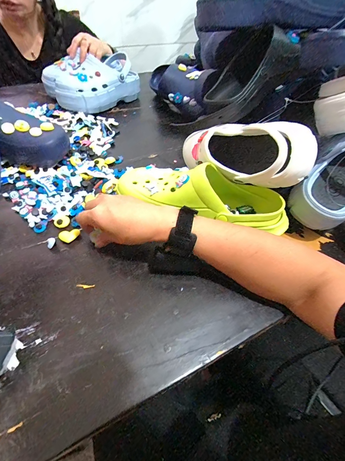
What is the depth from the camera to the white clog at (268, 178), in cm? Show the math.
Opposite edges: (182, 155), (317, 155)
Real size parallel to the image plane: about 23.1 cm
Size in pixels = 317 - 182 = 135 px
Focal length: about 240 px
Depth = focal length * real size / size in pixels = 240 * 23.1 / 135 = 41.1 cm
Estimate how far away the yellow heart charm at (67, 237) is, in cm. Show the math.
Opposite edges: (58, 237), (80, 233)
Real size parallel to the image plane: about 3.8 cm
Size in pixels = sqrt((80 - 58)^2 + (237 - 233)^2) = 22 px
Depth = focal length * real size / size in pixels = 240 * 3.8 / 22 = 41.5 cm
